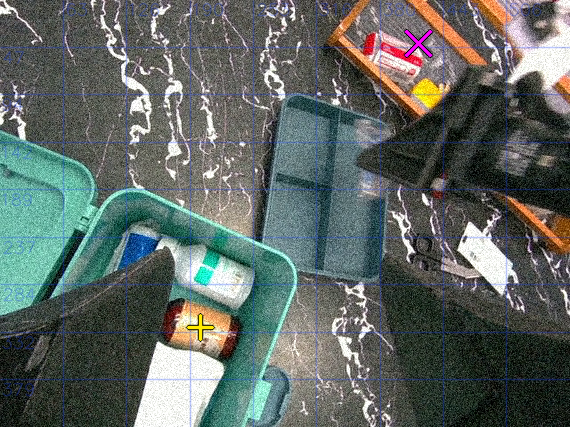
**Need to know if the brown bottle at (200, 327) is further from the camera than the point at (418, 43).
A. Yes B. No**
B

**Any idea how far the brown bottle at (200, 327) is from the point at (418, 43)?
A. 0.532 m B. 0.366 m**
A

